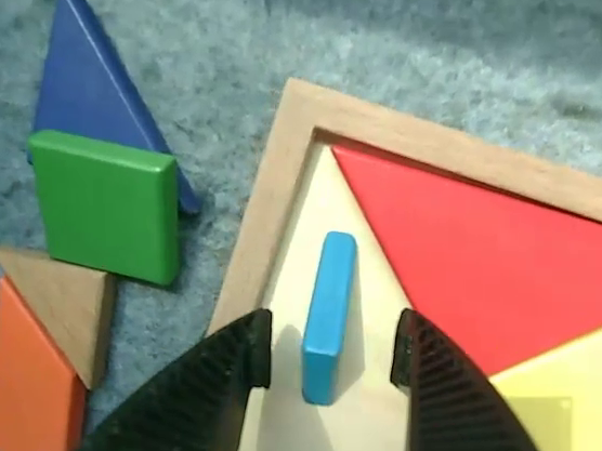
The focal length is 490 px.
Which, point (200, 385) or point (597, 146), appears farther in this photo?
point (597, 146)

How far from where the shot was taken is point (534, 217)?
0.379 ft

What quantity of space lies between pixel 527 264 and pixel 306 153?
0.060 metres

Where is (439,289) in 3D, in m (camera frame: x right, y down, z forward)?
(0.034, 0.016, 0.121)

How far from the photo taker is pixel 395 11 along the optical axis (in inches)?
4.84

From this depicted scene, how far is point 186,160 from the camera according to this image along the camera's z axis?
0.439ft

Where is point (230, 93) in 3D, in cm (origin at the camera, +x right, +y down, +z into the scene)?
(-1.9, -3.5, 13.1)

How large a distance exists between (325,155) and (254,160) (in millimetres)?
19

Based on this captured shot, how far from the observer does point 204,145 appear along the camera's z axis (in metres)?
0.133

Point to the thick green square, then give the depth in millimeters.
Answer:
(109,202), 120 millimeters

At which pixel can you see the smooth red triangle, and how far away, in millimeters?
(487,244), 118 millimeters

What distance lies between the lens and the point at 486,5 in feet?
0.393

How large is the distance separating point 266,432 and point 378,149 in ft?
0.272

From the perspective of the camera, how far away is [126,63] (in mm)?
134

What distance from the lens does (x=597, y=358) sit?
0.116m

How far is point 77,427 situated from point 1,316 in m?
0.038

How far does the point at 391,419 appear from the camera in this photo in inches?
5.13

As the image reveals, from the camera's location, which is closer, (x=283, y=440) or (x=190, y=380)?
(x=190, y=380)

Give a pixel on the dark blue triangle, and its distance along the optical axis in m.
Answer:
[81, 76], 0.126 m
